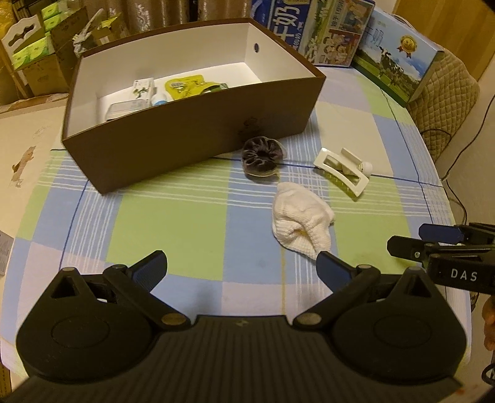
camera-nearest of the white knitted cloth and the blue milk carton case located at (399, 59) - the white knitted cloth
